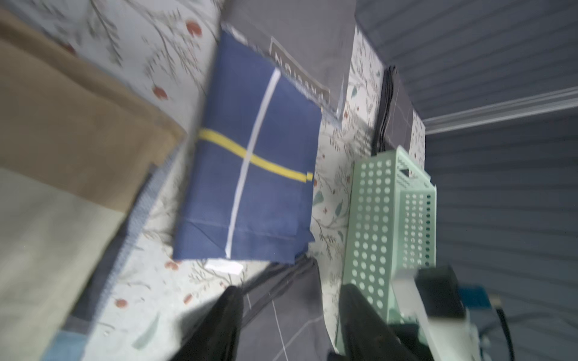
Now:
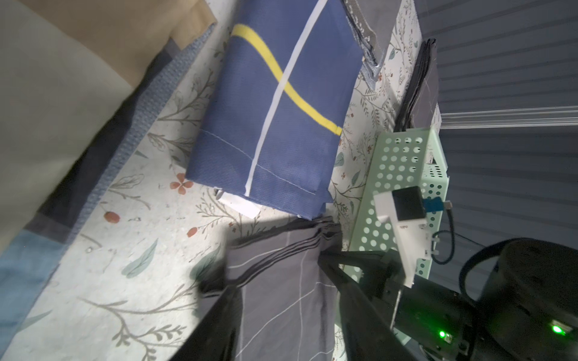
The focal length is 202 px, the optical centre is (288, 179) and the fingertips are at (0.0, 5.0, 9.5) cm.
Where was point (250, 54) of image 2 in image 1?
[213, 149]
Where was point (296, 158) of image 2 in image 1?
[271, 212]
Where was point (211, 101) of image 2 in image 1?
[187, 195]
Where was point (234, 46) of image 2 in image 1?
[200, 147]
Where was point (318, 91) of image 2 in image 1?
[283, 152]
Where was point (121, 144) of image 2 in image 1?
[120, 249]
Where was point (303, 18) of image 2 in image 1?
[257, 104]
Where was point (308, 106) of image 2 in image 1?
[275, 167]
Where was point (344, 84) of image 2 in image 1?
[307, 137]
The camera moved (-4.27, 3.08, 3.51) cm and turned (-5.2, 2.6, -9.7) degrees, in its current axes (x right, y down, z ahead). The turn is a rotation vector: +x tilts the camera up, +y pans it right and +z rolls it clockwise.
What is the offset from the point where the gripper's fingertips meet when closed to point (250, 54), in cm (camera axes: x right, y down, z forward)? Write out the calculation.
Same point in image 1: (213, 149)
Lens distortion: small, but non-square pixels can throw off triangulation
Estimated depth ≈ 14.8 cm
Right of the camera ≈ -2.8 cm
Down from the camera ≈ -8.6 cm
From the fingertips = (right, down, depth) − fingertips = (-2.8, -8.6, 14.8) − (0.0, 5.0, 9.5) = (-2.8, -13.6, 5.3) cm
Between the fingers? no
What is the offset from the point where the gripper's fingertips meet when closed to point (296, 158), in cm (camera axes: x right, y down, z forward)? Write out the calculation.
Same point in image 1: (271, 212)
Lens distortion: small
Corrected for the turn = (271, 212) rotated by (5.2, -2.6, 9.7) degrees = (258, 190)
Shift in x = 258 − 296 = -38 px
Pixels from centre = 258 − 288 = -30 px
Depth = (focal length × move right − pixels from centre × move ahead) / shift = (202 × (-4.27) − (-30) × 3.51) / (-38) = (-862.54 − (-105.3)) / (-38) = -757.24 / (-38) = 19.9 cm
Right of the camera = (x − centre x) × depth / focal length = (296 − 288) × 19.9 / 202 = 0.8 cm
Down from the camera = (y − centre y) × depth / focal length = (158 − 179) × 19.9 / 202 = -2.1 cm
From the fingertips = (right, down, depth) − fingertips = (0.8, -2.1, 19.9) − (0.0, 5.0, 9.5) = (0.8, -7.1, 10.4) cm
Between the fingers? no
